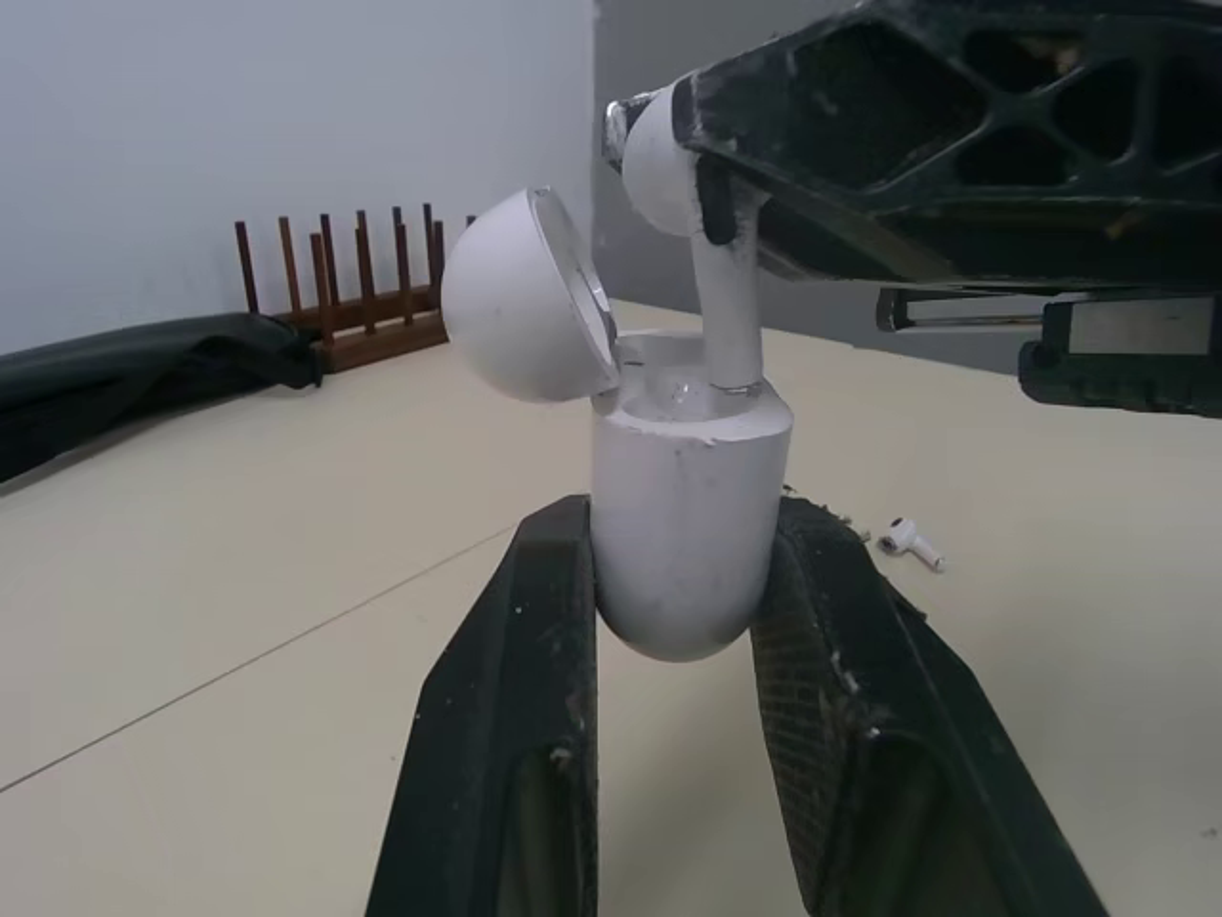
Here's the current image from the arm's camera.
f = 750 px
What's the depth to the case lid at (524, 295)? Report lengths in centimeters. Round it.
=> 7 cm.
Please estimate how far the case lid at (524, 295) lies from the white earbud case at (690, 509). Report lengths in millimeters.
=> 26 mm.
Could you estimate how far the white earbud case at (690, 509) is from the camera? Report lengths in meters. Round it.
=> 0.07 m.
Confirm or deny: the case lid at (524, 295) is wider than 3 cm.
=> Nope.
